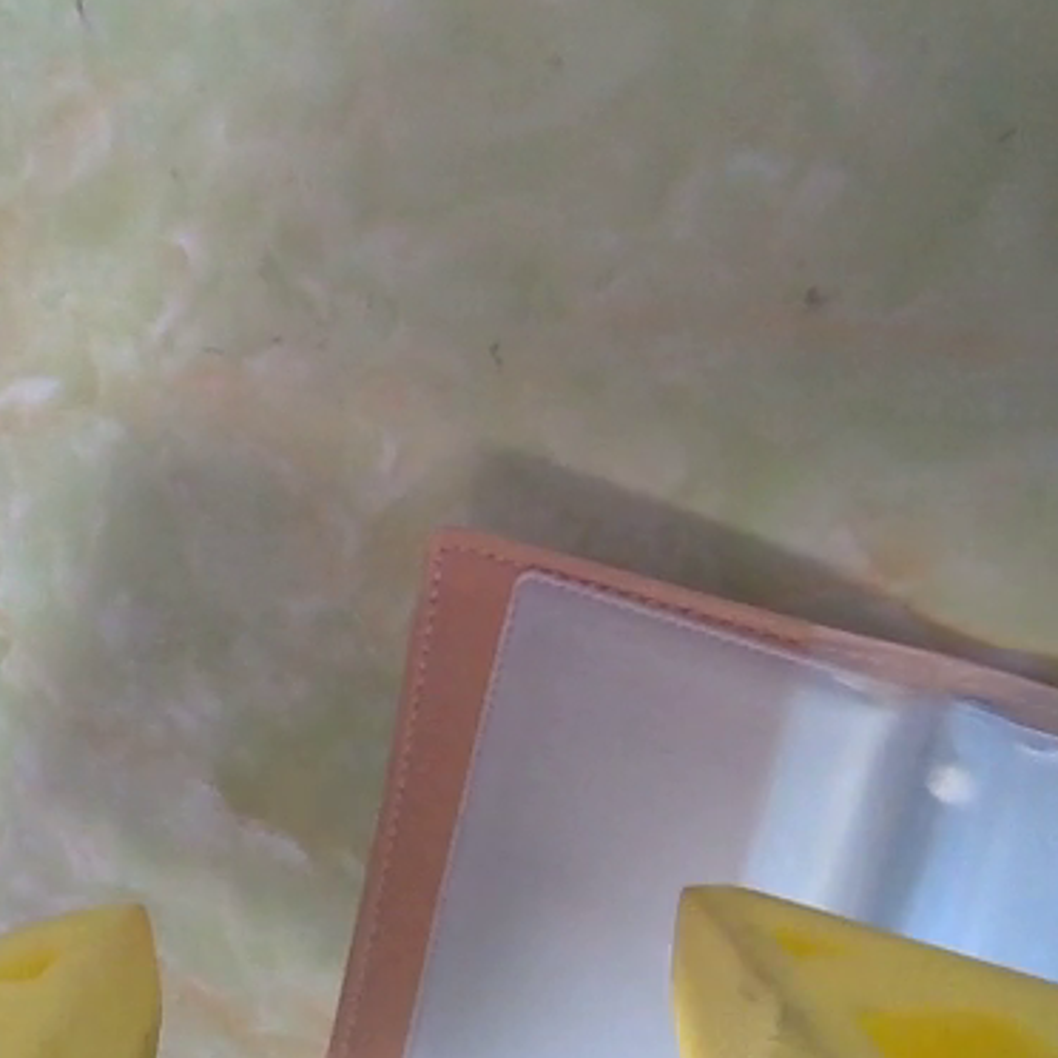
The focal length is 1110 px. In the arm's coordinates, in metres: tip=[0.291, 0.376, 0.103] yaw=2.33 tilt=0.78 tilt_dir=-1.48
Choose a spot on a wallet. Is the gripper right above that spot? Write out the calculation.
Wallet: pixel (621, 740)
Going straight down, the gripper lands at: (773, 763)
Gap right in the image ≈ -0.025 m
Gap up in the image ≈ 0.001 m
Image right, in the arm's axes = (cos(yaw), sin(yaw)) = (cos(2.33), sin(2.33)) = (-0.688, 0.725)
Image up, in the arm's axes = (-sin(yaw), cos(yaw)) = (-0.725, -0.688)
Move = gap right × image right + gap up × image up = -0.025 × (-0.688, 0.725) + 0.001 × (-0.725, -0.688) = (0.016, -0.019) m
New position = tip + move = (0.291, 0.376) + (0.016, -0.019) = (0.307, 0.357) m
Length of the move = √(0.016² + (-0.019)²) = 0.025 m
Lined up (within 0.02 m)? 0.025 ≥ 0.02, so no
